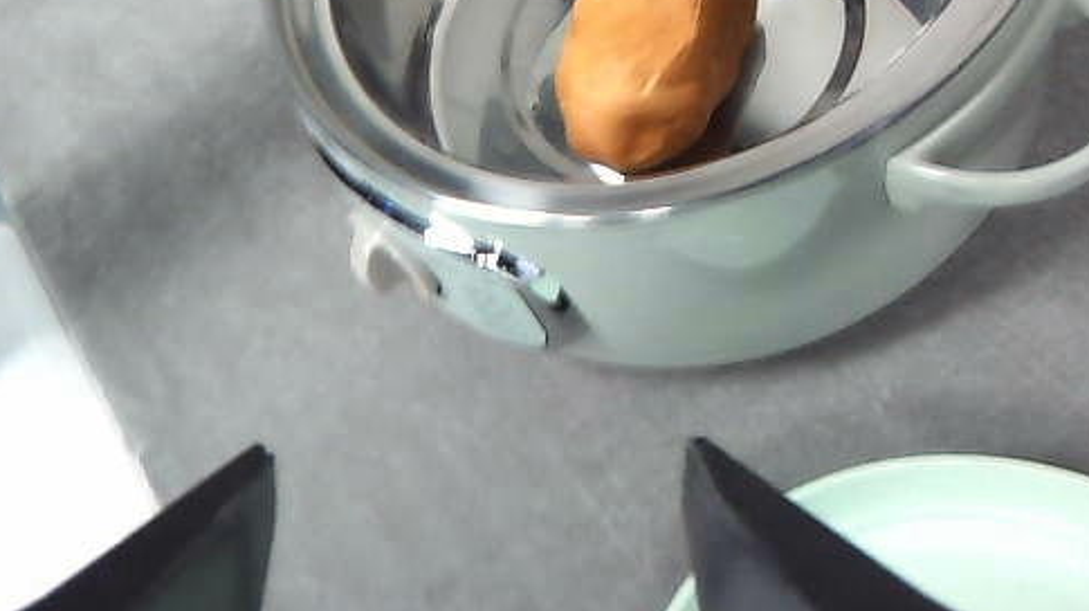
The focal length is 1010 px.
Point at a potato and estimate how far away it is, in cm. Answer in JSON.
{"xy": [654, 41], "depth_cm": 31.5}
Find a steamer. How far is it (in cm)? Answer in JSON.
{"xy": [793, 254], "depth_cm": 27.7}
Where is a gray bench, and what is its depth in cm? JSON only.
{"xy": [185, 102], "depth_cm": 51.2}
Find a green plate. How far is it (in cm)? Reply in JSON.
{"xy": [1040, 580], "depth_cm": 30.3}
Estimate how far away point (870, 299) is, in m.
0.317
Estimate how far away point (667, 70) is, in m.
0.314
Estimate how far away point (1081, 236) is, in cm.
34.5
